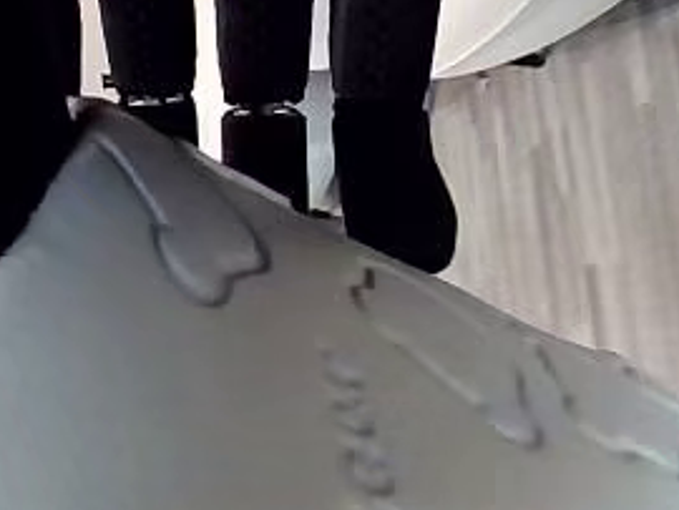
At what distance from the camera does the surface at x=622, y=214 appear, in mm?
1087

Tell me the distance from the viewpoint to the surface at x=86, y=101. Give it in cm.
8.1

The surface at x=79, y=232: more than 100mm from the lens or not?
nope

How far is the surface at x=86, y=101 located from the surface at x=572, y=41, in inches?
46.0

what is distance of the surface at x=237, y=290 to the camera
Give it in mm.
74

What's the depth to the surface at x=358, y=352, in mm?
79

